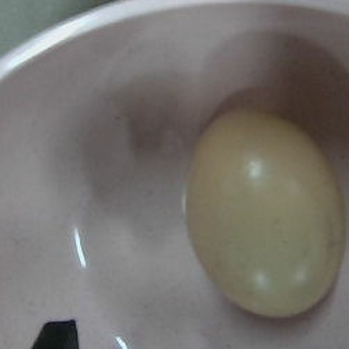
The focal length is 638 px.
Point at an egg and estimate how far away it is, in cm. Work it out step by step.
Pixel: (265, 213)
Edges: (265, 112), (265, 318)
Size in the image = 318 - 112 = 206 px
Real size ≈ 5.4 cm
Depth = focal length * real size / size in the image = 638 * 5.4 / 206 = 16.7 cm
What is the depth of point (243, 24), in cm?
16.0
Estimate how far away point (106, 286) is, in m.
0.193
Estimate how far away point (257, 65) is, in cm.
17.2
